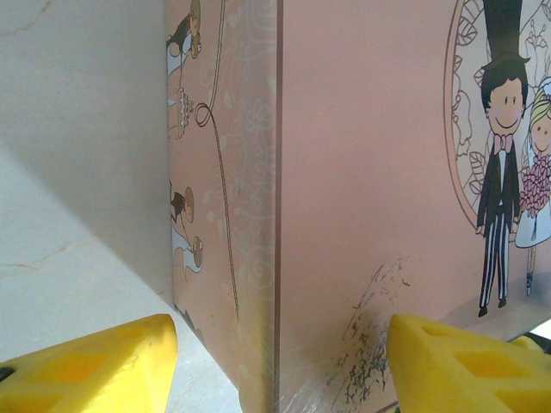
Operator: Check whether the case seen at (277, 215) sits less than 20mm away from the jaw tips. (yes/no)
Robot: No
